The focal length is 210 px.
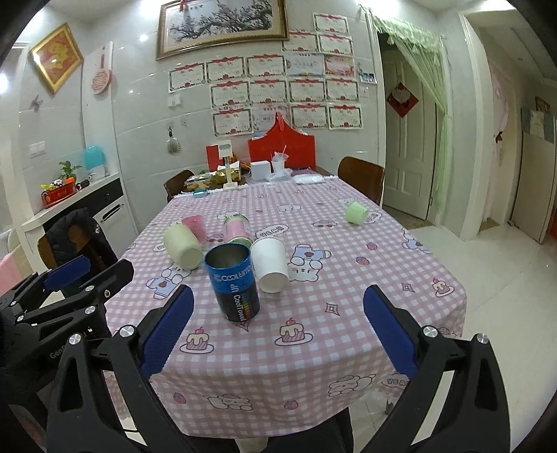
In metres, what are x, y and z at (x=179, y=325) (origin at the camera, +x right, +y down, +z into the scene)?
(-0.049, 0.049, 0.091)

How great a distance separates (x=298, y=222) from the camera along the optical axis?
62.6 centimetres

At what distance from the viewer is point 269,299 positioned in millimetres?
359

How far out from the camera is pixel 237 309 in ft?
0.963

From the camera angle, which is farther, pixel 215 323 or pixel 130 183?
pixel 130 183

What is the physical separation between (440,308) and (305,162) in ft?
3.889

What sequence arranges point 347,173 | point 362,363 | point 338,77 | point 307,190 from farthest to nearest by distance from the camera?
point 338,77 > point 347,173 > point 307,190 > point 362,363

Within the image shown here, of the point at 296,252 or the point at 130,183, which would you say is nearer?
the point at 296,252

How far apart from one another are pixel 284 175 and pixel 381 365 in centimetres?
92.6

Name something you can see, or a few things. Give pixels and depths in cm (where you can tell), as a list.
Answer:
- pink-green can (237, 227): 47.1 cm
- small green cup (356, 213): 55.2 cm
- white paper cup (270, 264): 36.0 cm
- cream cup (182, 246): 41.8 cm
- pink cup (195, 227)

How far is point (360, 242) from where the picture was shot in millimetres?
494

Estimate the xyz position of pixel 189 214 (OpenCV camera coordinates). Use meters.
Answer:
(-0.328, -0.047, 0.750)

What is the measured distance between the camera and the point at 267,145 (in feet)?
4.128

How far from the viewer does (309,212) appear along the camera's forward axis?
68.5 cm

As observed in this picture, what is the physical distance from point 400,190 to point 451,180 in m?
0.691

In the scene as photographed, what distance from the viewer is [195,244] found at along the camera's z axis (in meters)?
0.431

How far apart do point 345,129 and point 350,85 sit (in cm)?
36.4

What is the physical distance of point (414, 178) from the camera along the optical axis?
2.059m
